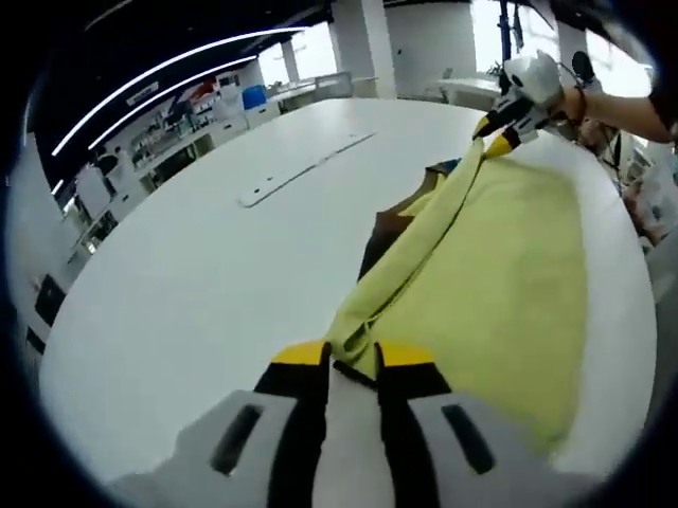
Which of pixel (456, 131) and pixel (286, 224) is the camera farther from? Answer: I think pixel (456, 131).
Estimate depth: the white counter located at (201, 275). (Unit: cm) Roughly is fine. Answer: About 21 centimetres.
which is deeper the long white strip located at (302, 169) or pixel (338, 333) Answer: My answer is the long white strip located at (302, 169).
